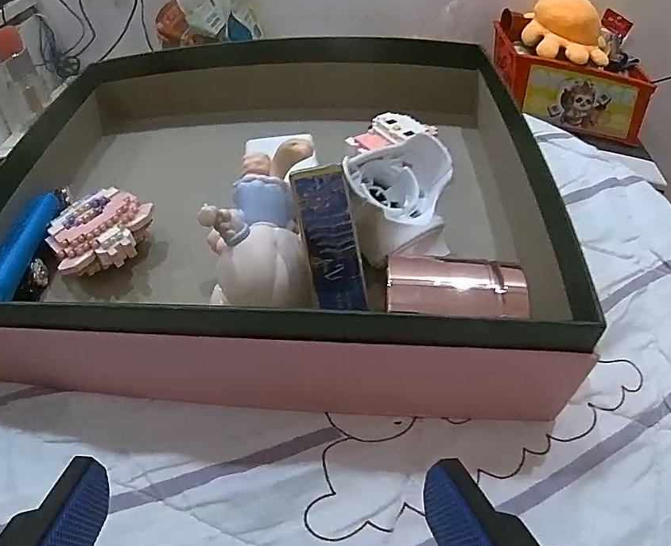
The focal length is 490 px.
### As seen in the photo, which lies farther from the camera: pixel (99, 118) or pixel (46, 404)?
pixel (99, 118)

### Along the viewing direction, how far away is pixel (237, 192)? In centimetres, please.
around 21.0 cm

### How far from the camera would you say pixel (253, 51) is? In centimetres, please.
around 31.0 cm

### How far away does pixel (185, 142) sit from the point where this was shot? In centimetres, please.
around 31.8 cm

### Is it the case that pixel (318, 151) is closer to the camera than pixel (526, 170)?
no

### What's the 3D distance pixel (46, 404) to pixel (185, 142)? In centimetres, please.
around 20.2 cm

